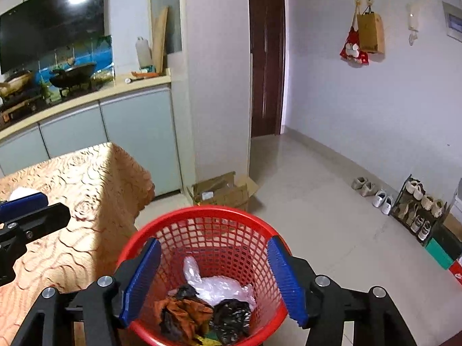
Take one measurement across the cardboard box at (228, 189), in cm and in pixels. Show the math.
Actual size ≈ 31.7 cm
Opposite edges: (193, 185), (254, 193)
Size in the image = √((254 - 193)² + (193 - 185)²) = 62 px
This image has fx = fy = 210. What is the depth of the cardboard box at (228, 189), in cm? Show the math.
Depth = focal length · actual size / size in the image = 210 · 31.7 / 62 = 107.4 cm
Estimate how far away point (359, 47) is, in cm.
98.6
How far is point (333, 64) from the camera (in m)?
1.35
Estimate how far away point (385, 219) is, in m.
1.09
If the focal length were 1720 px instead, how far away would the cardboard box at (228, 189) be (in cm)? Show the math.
Depth = focal length · actual size / size in the image = 1720 · 31.7 / 62 = 879.4 cm
